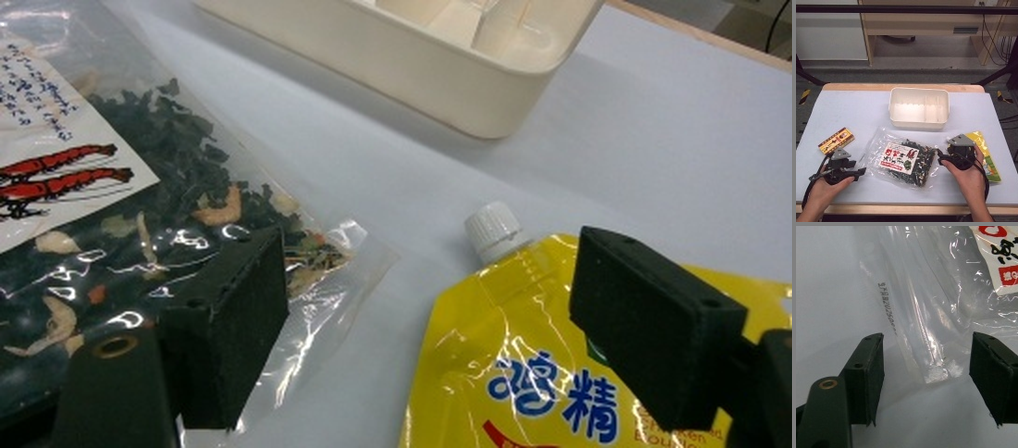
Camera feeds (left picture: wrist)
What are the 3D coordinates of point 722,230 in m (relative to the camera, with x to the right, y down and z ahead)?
(0.167, 0.003, 0.205)

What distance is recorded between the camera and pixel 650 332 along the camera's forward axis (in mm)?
73

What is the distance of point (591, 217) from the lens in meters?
0.196

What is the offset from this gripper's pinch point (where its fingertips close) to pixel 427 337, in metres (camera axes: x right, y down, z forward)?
(0.002, 0.030, 0.026)

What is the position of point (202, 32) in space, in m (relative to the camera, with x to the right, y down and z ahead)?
(-0.109, -0.109, 0.228)

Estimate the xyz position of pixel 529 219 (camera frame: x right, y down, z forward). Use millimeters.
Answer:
(63, -3, 189)

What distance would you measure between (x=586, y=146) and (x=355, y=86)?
0.430ft

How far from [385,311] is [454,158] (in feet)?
0.295

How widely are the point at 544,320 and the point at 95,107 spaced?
217 mm

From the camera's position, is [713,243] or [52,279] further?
[713,243]

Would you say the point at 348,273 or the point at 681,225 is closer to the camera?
the point at 348,273

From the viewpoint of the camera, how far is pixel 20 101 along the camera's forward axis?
18.2cm

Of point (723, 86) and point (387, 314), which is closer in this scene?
point (387, 314)

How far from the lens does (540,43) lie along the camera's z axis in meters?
0.265

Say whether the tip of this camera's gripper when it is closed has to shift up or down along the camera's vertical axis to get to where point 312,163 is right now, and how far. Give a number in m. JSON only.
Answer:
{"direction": "up", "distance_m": 0.037}

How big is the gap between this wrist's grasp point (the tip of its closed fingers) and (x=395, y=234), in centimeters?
6.2

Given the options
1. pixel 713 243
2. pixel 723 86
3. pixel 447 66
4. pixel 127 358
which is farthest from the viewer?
pixel 723 86

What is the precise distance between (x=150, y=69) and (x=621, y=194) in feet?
0.819

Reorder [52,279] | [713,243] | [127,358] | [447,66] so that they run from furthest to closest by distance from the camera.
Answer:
[713,243] → [447,66] → [52,279] → [127,358]

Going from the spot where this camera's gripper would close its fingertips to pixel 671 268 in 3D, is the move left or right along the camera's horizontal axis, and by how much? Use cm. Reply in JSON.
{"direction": "right", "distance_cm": 4.3}

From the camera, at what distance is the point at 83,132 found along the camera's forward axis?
0.585 feet

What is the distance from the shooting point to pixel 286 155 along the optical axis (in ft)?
0.616

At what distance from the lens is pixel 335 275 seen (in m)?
0.158

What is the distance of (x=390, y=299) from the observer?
0.513 feet

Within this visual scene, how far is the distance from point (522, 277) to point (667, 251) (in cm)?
9.1

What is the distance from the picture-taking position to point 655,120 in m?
0.247

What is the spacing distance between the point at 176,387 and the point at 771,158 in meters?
0.326
